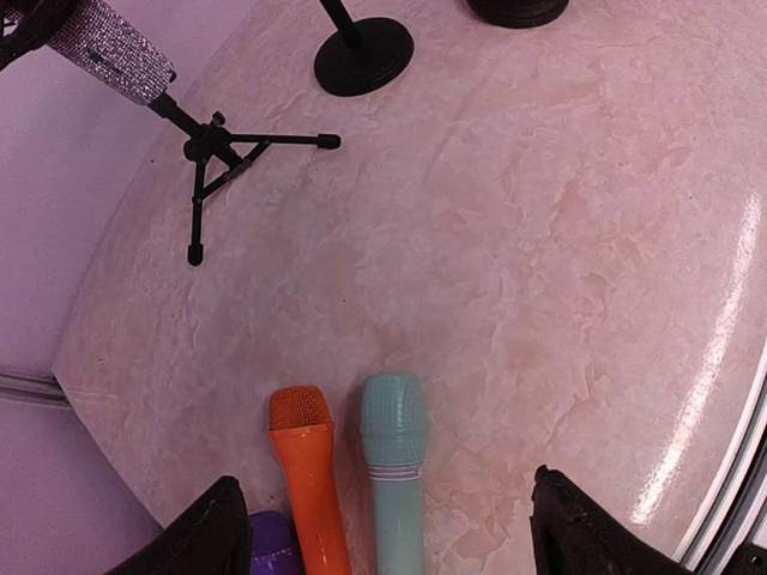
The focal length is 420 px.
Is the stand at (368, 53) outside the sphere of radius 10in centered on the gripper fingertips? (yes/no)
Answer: Yes.
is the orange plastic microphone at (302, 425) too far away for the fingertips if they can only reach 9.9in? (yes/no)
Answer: No.
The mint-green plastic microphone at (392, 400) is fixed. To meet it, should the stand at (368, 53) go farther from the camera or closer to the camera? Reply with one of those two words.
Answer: Closer.
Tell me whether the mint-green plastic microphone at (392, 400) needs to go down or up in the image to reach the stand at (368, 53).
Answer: Up.
